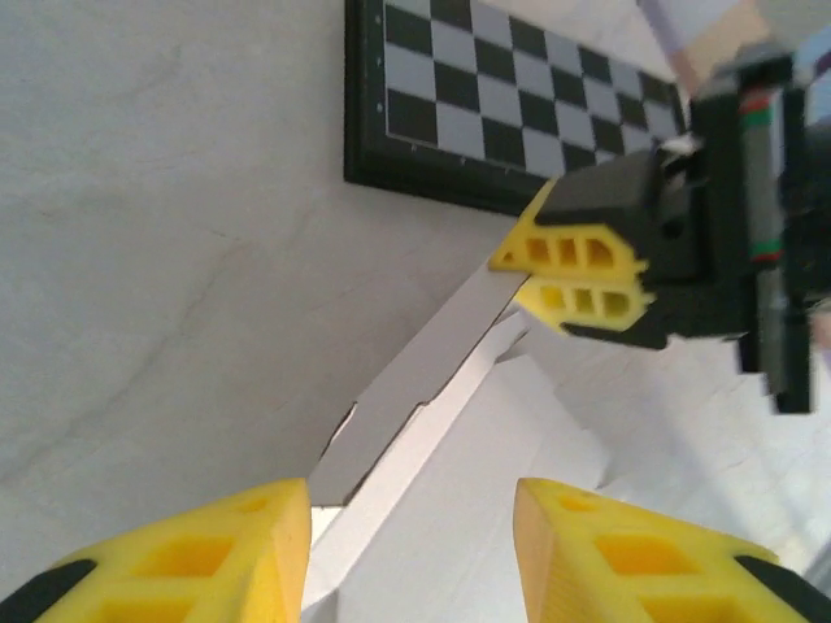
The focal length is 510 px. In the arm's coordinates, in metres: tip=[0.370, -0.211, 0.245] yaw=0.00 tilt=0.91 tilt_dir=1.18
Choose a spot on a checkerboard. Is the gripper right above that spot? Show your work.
Checkerboard: pixel (518, 105)
Spot straight below the gripper: (339, 507)
Gap right in the image ≈ 0.183 m
Gap up in the image ≈ 0.307 m
Image right, in the arm's axes = (cos(yaw), sin(yaw)) = (cos(0.00), sin(0.00)) = (1.000, 0.000)
Image up, in the arm's axes = (-sin(yaw), cos(yaw)) = (0.000, 1.000)
Move = gap right × image right + gap up × image up = 0.183 × (1.000, 0.000) + 0.307 × (0.000, 1.000) = (0.183, 0.307) m
Target = tip + move = (0.370, -0.211) + (0.183, 0.307) = (0.553, 0.096) m
Distance to move = √(0.183² + 0.307²) = 0.357 m
Lined up (within 0.02 m)? 0.357 ≥ 0.02, so no
